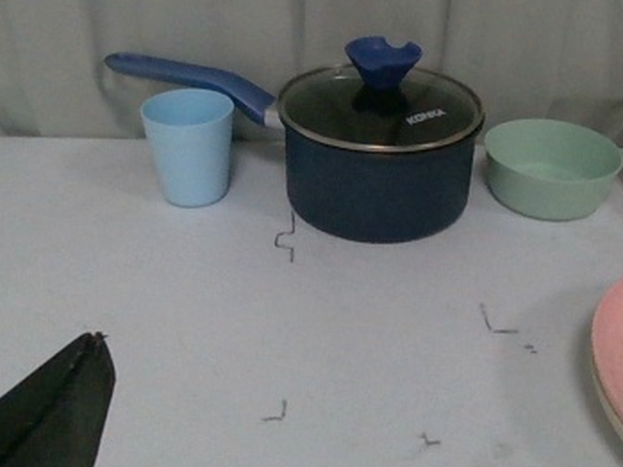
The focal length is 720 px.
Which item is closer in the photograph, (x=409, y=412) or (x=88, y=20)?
(x=409, y=412)

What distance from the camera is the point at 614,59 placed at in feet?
2.14

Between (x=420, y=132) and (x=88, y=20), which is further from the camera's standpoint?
(x=88, y=20)

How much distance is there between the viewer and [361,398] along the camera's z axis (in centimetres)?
44.0

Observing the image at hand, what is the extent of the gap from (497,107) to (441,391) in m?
0.34

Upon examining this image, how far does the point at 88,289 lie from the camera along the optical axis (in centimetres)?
53.2

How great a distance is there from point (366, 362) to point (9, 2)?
442 millimetres

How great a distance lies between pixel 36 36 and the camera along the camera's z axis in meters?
0.64

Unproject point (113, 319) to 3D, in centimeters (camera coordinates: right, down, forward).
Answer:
(-13.8, 6.0, 50.4)

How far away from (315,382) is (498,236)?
8.81 inches

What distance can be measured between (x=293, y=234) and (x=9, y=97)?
1.079 ft

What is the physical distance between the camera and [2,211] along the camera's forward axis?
0.62m

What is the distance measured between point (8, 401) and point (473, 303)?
0.46 meters

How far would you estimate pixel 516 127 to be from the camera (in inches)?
26.48

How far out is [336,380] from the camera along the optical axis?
0.45 metres

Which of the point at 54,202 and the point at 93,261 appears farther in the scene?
the point at 54,202

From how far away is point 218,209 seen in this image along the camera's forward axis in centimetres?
62.2

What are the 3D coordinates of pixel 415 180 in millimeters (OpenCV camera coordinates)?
(79, -40, 540)

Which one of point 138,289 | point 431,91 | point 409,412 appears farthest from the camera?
point 431,91

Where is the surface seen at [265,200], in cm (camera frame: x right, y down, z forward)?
(-4.1, -3.0, 63.7)

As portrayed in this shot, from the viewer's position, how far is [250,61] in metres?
0.65

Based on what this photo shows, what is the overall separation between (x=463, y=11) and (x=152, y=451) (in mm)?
436

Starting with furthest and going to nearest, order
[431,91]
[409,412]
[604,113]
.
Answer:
[604,113], [431,91], [409,412]
